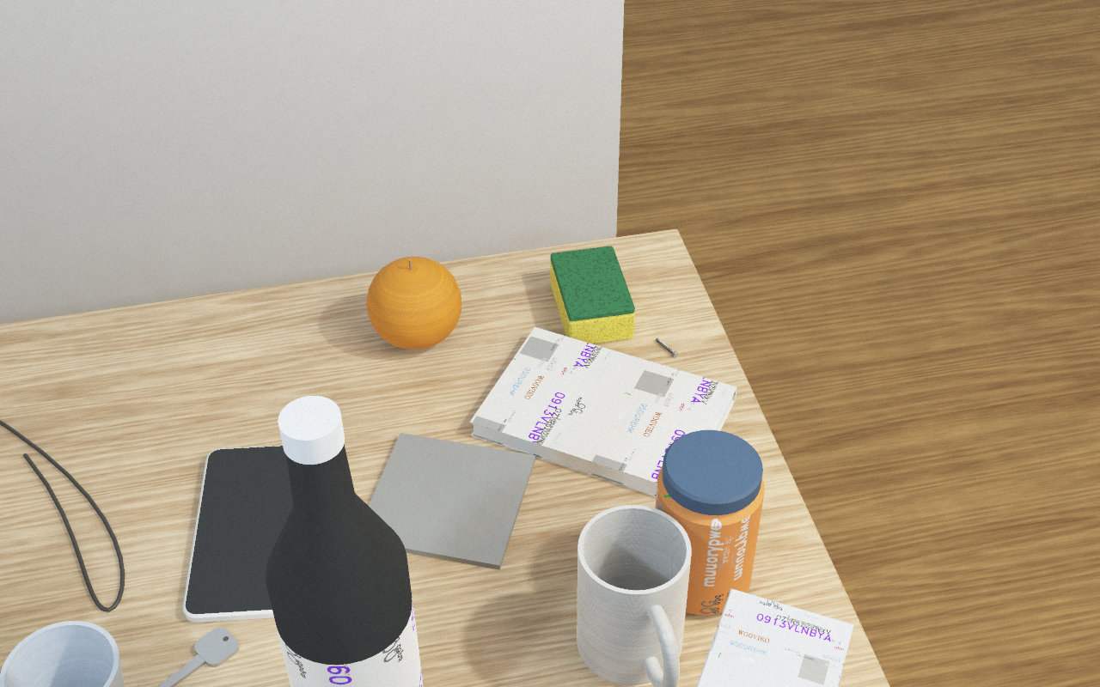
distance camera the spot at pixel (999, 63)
Somewhere near 2636 millimetres.
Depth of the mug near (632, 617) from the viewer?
That's 841 millimetres.
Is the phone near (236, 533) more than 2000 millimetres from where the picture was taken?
no
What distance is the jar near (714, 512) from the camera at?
It's roughly 857 millimetres from the lens.
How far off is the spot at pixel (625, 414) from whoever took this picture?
1052 millimetres from the camera.
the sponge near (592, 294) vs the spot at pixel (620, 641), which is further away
The sponge near (592, 294), it's more distant.
